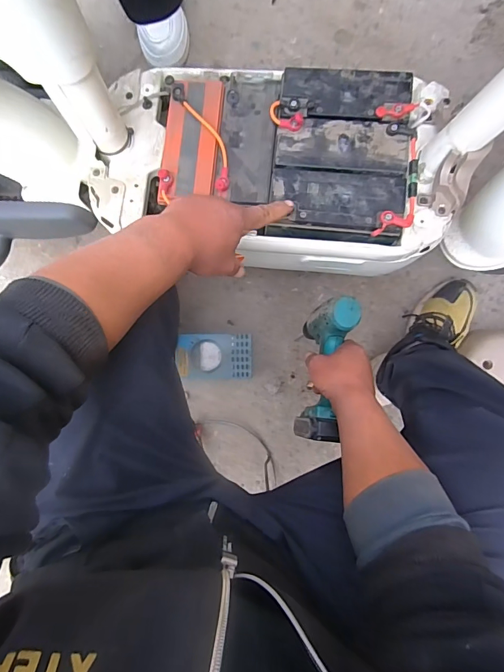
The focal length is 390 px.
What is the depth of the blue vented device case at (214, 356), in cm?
79.4
